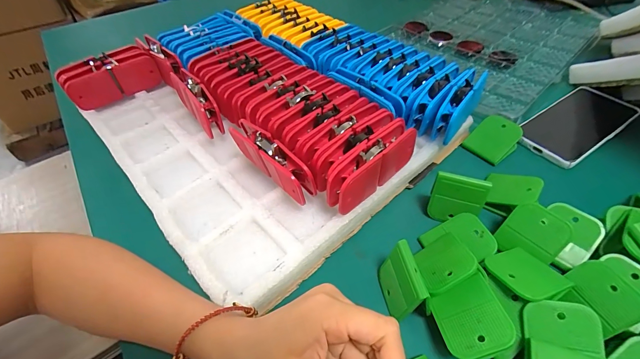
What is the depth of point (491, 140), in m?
0.365
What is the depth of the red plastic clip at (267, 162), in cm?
31.2
